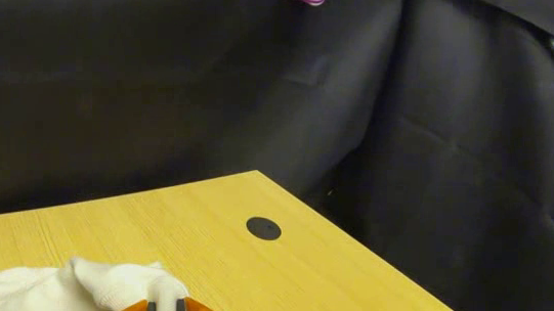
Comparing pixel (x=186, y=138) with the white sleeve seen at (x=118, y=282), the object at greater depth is pixel (x=186, y=138).
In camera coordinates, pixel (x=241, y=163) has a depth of 56.3 centimeters.
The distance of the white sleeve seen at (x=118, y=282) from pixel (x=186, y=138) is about 31.1 centimeters.
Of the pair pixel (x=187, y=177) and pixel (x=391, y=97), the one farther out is pixel (x=391, y=97).
